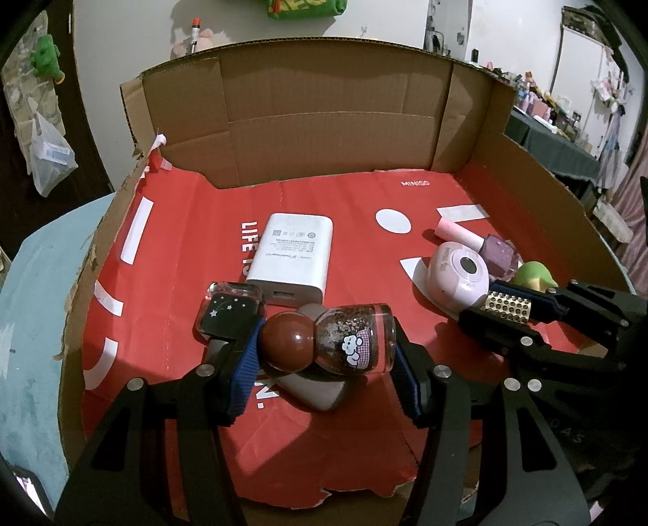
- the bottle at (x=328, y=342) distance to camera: 9.4 cm
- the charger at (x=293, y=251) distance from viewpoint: 14.5 cm
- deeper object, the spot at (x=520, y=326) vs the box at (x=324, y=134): The box at (x=324, y=134)
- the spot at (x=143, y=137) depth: 14.4 cm
